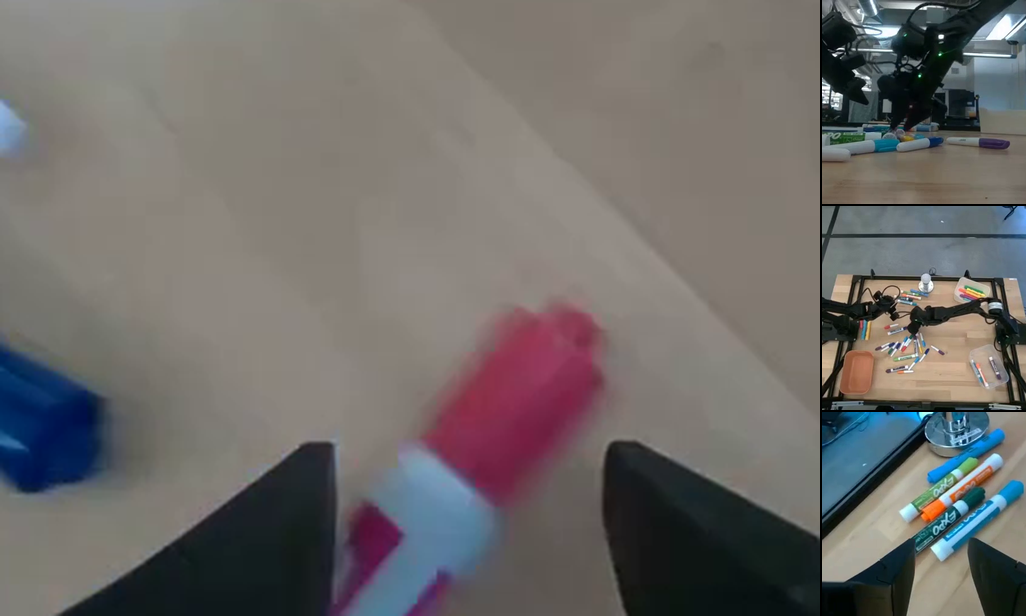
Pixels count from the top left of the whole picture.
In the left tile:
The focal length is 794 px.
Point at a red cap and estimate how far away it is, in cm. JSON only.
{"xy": [489, 421], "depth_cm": 11.8}
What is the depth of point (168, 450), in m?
0.127
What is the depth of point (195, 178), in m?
0.137
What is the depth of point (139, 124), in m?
0.141
